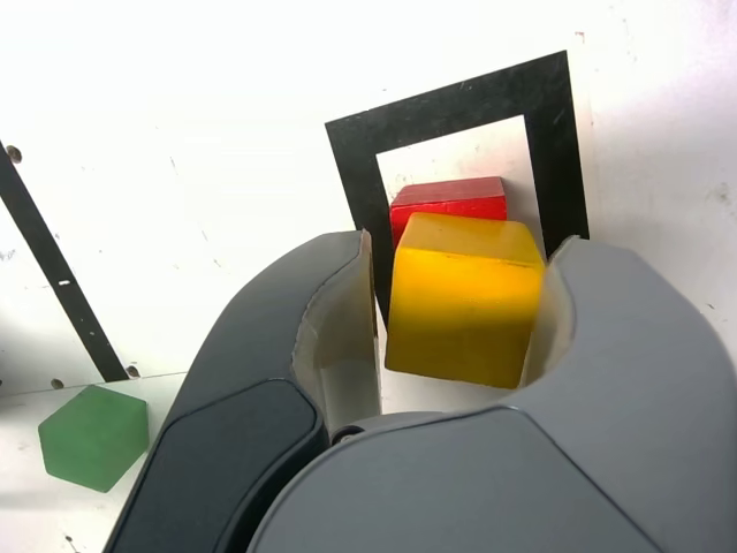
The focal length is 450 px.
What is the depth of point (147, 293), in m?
0.249
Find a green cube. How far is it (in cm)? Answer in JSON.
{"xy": [96, 436], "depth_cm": 25.2}
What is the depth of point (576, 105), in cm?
17.1
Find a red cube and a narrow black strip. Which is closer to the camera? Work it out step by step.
Red cube: pixel (448, 198), depth: about 15.9 cm
Narrow black strip: pixel (58, 278), depth: about 25.9 cm
Comparison: 15.9 < 25.9
Closer to the camera: red cube
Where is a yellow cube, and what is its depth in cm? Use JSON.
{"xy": [466, 300], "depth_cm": 12.0}
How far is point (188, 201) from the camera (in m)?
0.222
